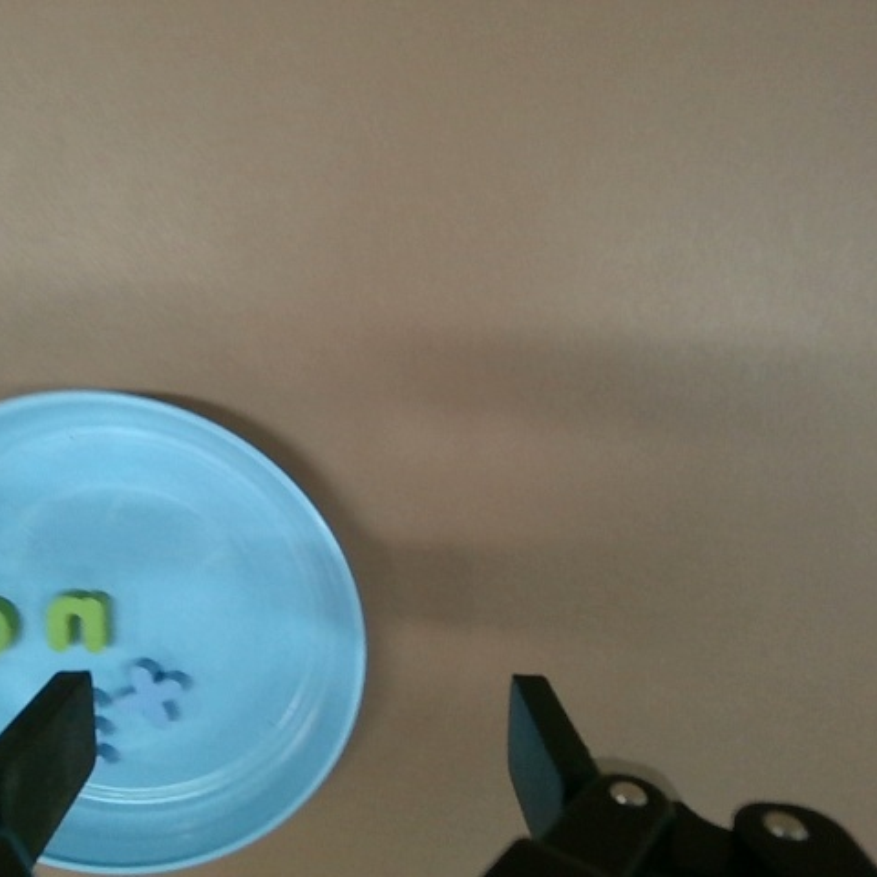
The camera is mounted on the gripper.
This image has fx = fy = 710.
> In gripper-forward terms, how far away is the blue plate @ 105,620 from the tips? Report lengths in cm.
About 11.7 cm, forward only.
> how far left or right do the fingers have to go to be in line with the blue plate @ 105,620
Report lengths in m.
Around 0.086 m to the left.
